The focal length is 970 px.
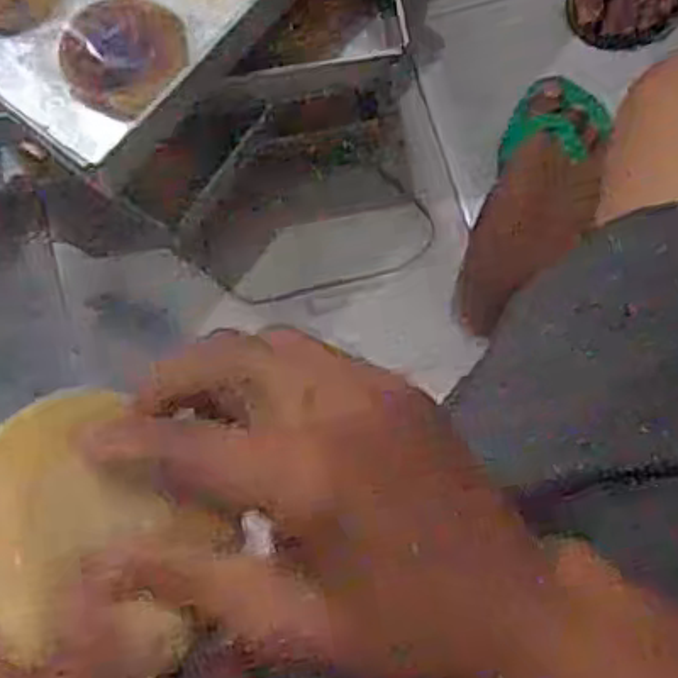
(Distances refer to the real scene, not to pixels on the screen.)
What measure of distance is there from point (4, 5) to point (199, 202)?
0.243m

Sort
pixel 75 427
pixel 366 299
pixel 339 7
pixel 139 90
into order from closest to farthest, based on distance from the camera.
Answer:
pixel 75 427 < pixel 139 90 < pixel 339 7 < pixel 366 299

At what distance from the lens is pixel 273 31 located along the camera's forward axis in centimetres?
85.8

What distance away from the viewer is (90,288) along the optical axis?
93.2 cm

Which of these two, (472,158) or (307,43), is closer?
(307,43)

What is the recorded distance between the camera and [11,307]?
0.910 m

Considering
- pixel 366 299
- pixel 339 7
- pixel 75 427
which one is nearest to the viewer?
pixel 75 427

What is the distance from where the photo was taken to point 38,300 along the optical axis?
0.918m

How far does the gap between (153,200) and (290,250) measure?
0.141 metres

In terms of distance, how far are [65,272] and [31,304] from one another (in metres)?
0.045

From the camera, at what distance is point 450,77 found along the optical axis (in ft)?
3.089

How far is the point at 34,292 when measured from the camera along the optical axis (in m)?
0.919

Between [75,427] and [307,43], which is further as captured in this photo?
[307,43]

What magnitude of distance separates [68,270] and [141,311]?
82 mm

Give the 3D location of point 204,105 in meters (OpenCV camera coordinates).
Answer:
(-0.122, -0.210, 0.865)

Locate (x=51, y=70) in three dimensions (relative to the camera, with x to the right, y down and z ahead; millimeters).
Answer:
(-220, -206, 731)

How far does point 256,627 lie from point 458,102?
2.379ft

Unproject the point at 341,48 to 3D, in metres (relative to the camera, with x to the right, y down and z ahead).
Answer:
(0.002, -0.263, 0.875)

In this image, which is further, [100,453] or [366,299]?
[366,299]

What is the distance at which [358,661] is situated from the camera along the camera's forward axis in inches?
12.63

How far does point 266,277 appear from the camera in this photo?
93.1cm

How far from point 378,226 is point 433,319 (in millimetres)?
107

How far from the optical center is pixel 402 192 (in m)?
0.930
